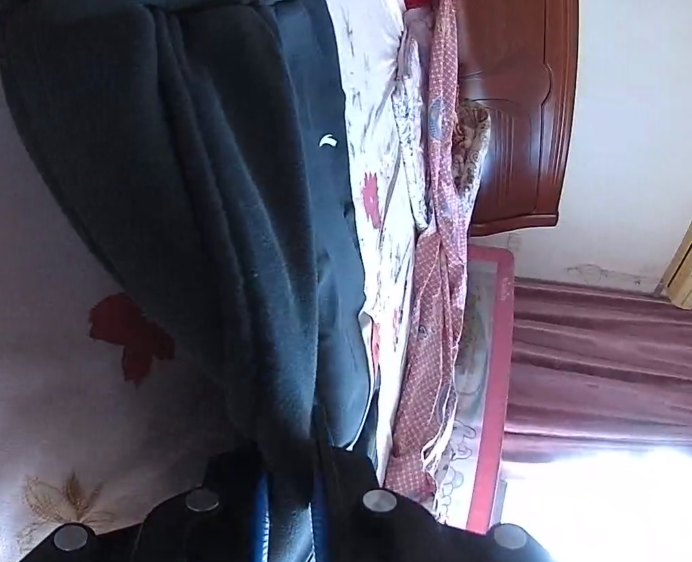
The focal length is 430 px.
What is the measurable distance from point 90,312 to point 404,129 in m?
0.785

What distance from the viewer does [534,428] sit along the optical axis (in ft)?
6.959

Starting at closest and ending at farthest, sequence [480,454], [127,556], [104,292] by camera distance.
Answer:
[127,556] < [104,292] < [480,454]

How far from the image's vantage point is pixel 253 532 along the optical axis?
0.064m

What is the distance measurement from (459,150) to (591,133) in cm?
90.5

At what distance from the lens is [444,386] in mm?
1095

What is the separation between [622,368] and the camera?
7.369 ft

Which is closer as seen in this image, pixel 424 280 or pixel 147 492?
pixel 147 492

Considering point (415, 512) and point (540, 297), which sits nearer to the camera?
point (415, 512)

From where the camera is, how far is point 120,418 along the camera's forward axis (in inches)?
5.97

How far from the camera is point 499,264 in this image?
2164 mm

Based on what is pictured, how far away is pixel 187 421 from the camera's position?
7.78 inches

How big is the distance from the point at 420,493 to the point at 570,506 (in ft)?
5.580

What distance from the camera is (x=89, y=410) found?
135 mm

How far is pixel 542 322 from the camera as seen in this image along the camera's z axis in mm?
2553

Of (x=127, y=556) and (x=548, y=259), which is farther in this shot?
(x=548, y=259)

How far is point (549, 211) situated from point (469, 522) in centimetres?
163.7

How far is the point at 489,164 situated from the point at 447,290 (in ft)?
3.519

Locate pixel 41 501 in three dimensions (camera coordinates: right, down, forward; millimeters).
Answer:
(-107, 78, 107)

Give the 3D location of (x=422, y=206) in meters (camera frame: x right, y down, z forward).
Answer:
(0.199, -0.190, 1.067)

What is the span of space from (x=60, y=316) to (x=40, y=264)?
21mm

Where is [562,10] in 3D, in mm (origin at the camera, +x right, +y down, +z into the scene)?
(892, -1073, 1264)

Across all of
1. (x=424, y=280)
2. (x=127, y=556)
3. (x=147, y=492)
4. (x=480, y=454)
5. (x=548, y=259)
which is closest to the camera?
(x=127, y=556)
